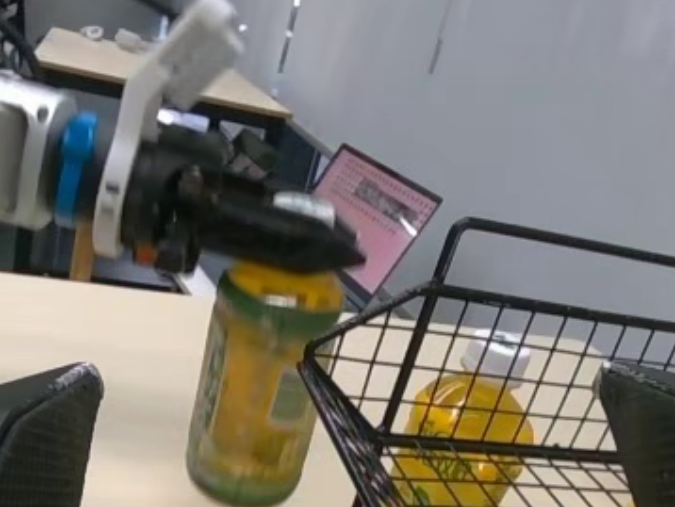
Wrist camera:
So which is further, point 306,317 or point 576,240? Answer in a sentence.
In terms of distance to the camera, between point 306,317 and point 576,240 the larger belongs to point 306,317.
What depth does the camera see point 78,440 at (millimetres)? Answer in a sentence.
Point 78,440 sits 89 millimetres from the camera.
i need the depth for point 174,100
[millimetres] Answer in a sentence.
The distance from the camera to point 174,100 is 310 millimetres.
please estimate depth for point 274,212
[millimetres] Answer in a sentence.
In camera coordinates, point 274,212 has a depth of 320 millimetres.
